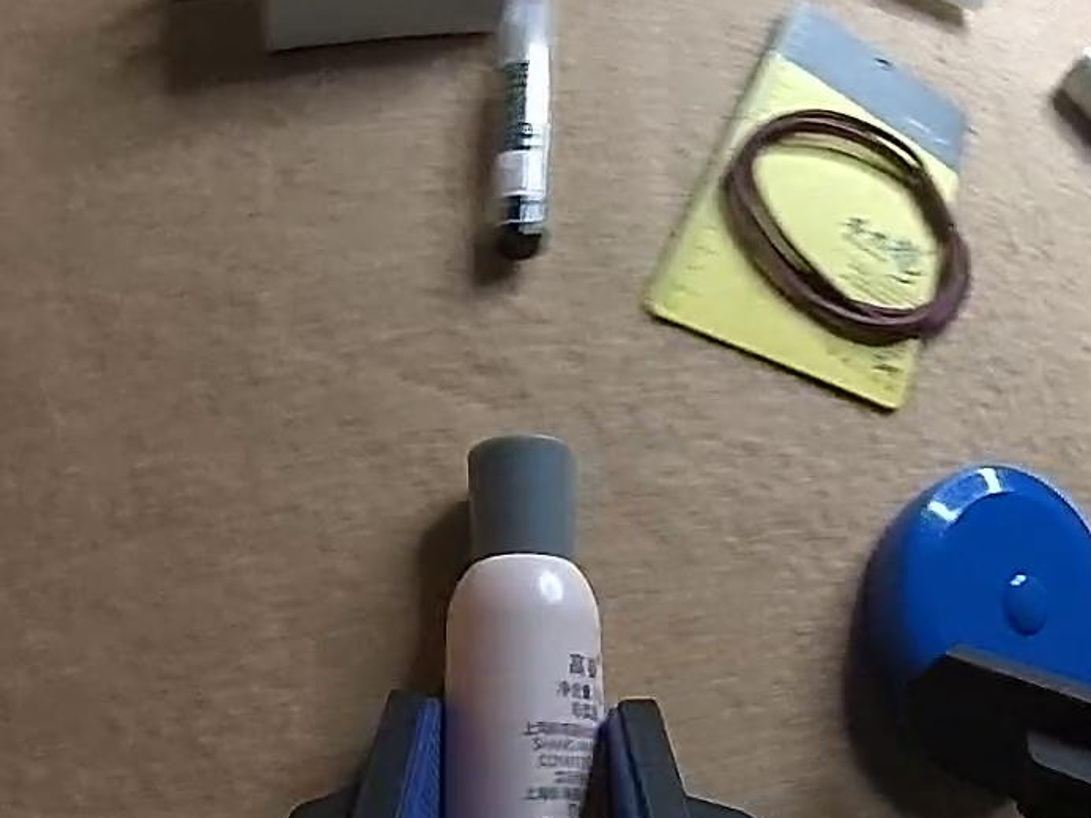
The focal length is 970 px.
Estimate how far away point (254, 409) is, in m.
0.14
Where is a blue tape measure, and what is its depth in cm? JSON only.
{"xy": [989, 590], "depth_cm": 14.0}
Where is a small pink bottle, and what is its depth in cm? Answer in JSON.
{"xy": [525, 730], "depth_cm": 11.4}
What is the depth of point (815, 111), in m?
0.18
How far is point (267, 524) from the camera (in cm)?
13.4
